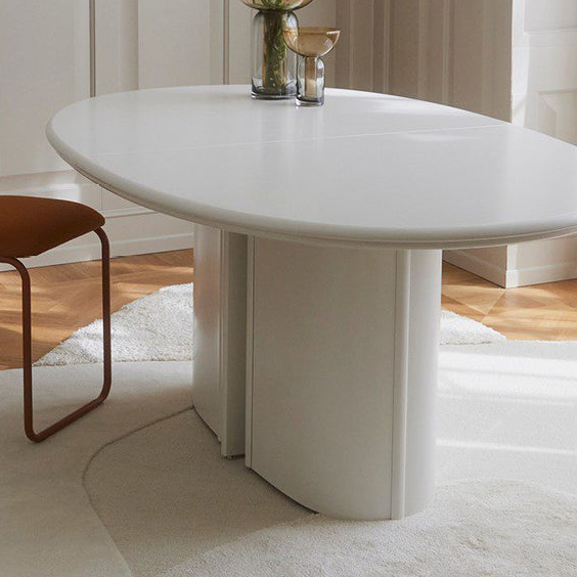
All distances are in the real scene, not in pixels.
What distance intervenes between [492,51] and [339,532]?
207 cm

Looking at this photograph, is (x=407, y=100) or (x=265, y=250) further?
(x=407, y=100)

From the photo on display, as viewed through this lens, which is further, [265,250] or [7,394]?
[7,394]

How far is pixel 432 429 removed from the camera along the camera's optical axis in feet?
8.42

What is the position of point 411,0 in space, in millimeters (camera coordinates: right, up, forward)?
(409, 954, 4538)

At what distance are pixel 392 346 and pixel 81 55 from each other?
227cm

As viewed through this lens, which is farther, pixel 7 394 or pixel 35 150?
pixel 35 150

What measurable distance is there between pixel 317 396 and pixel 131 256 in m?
2.12

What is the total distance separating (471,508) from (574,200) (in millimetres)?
719

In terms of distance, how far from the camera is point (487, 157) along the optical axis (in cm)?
252

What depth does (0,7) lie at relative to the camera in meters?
4.19

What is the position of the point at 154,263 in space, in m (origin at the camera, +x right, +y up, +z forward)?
(-0.44, 0.08, 4.47)

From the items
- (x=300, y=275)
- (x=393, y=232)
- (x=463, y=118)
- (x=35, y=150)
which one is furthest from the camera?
(x=35, y=150)

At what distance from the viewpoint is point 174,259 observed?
14.8 ft

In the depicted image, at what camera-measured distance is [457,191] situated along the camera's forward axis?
2210mm

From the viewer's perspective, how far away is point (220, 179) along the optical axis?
2.31 m

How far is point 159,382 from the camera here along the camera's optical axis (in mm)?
3303

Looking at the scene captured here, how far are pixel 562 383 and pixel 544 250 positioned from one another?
0.98 m

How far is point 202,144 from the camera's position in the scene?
2637 millimetres

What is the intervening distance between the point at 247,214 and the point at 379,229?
0.22 meters

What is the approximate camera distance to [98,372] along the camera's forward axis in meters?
3.37

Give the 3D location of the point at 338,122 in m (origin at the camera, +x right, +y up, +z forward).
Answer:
(0.10, 0.35, 2.88)

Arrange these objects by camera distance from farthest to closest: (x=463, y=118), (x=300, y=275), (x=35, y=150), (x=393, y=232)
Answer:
(x=35, y=150) → (x=463, y=118) → (x=300, y=275) → (x=393, y=232)
